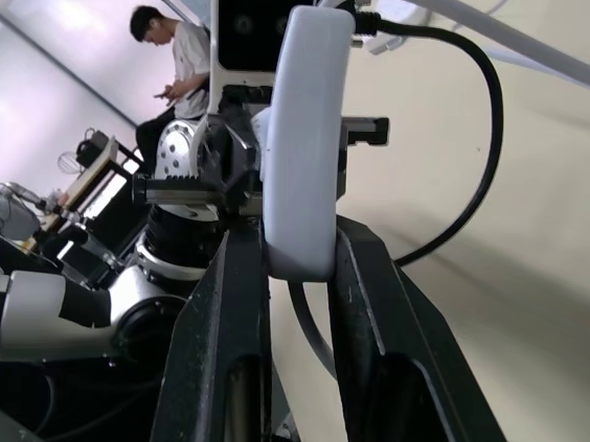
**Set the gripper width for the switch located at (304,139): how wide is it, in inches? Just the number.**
0.6

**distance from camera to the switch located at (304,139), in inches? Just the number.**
3.1

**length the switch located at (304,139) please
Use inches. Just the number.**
2.2

